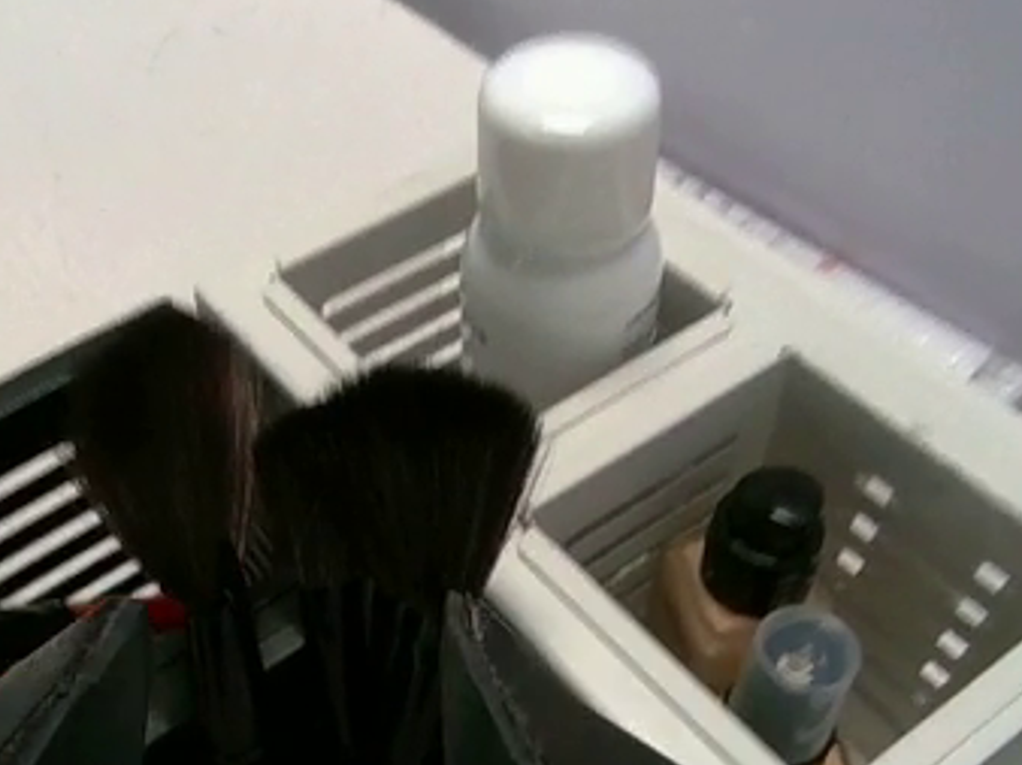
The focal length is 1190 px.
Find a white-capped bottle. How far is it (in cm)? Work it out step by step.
Location: (560, 258)
Edge pixels: (479, 212), (654, 230)
Size in pixels = sqrt((654 - 479)^2 + (230 - 212)^2) = 176 px
True size ≈ 3.6 cm
Depth = focal length * true size / size in pixels = 1190 * 3.6 / 176 = 24.3 cm
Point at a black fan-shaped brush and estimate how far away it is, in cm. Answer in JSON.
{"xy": [391, 479], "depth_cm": 19.1}
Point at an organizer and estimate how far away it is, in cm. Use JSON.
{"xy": [1002, 582], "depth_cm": 23.1}
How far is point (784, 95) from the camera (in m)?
0.453
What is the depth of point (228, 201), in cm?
51.7
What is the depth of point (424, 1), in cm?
62.1
